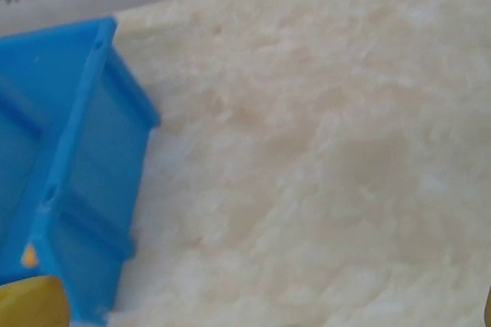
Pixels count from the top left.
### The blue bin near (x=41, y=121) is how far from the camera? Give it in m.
0.453 m

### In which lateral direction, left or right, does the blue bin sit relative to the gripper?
Left

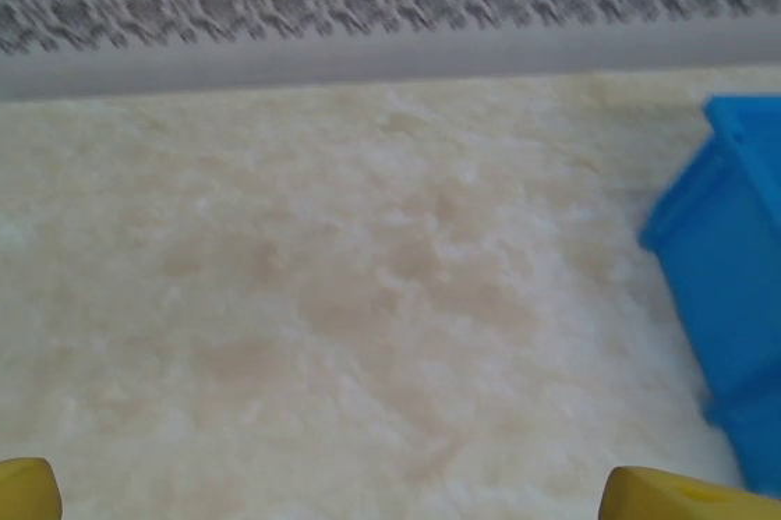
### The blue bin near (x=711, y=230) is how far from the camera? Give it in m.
0.344 m

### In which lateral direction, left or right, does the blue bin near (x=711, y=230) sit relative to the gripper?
Right

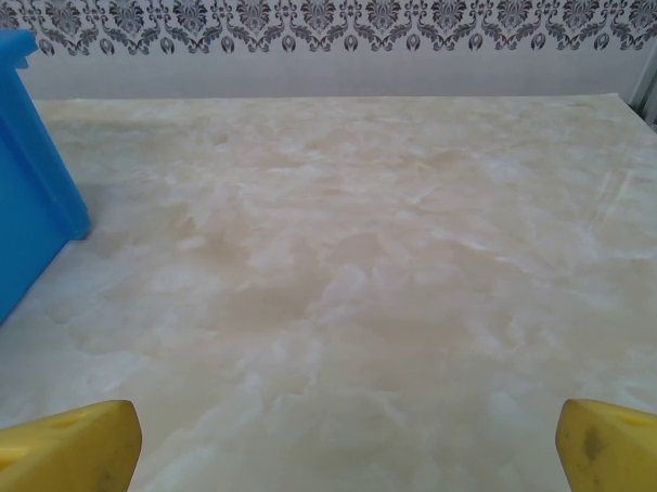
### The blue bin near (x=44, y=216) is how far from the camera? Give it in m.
0.246 m

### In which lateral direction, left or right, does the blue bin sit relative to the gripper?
Left

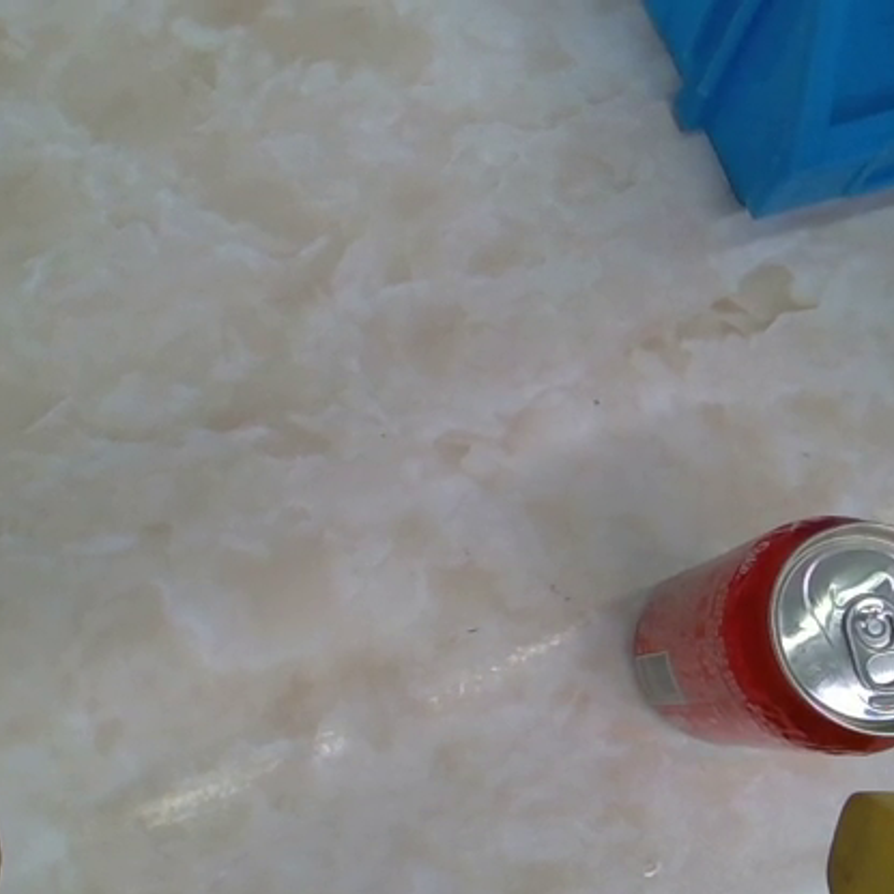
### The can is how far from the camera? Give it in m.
0.214 m

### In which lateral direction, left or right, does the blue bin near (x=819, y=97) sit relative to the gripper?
Right

